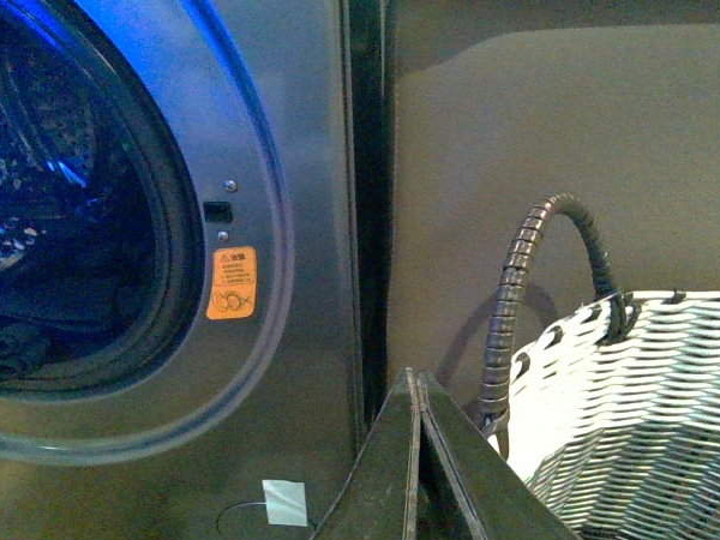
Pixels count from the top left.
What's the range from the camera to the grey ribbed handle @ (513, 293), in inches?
8.1
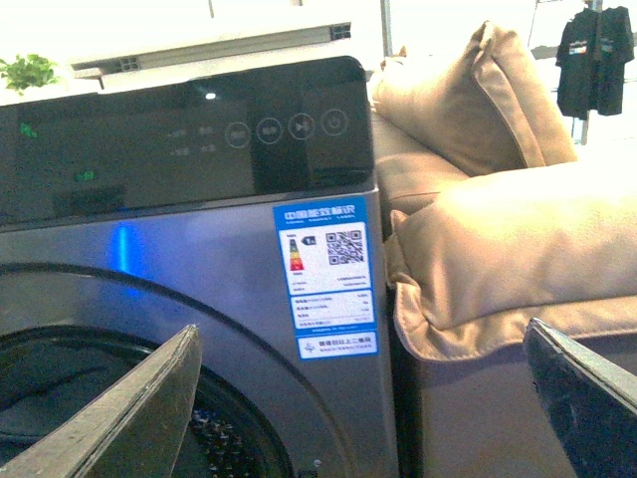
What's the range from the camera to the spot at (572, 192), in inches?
14.1
